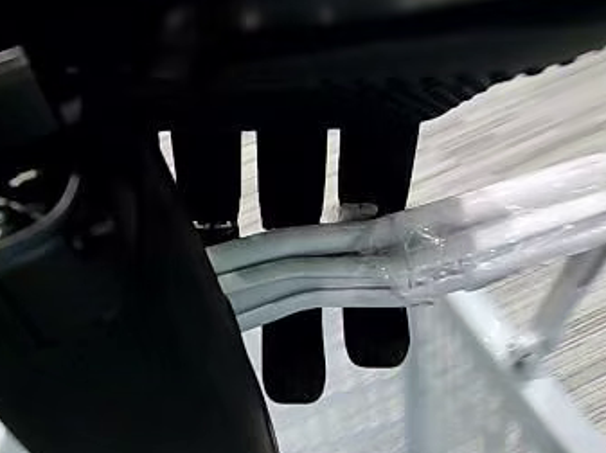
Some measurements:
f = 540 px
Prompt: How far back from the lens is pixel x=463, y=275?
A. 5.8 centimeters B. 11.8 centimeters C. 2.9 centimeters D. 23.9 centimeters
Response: B.

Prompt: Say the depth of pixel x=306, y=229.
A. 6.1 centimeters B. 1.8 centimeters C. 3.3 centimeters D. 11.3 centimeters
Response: D.

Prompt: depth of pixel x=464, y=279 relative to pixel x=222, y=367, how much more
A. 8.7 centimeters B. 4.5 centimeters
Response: B.

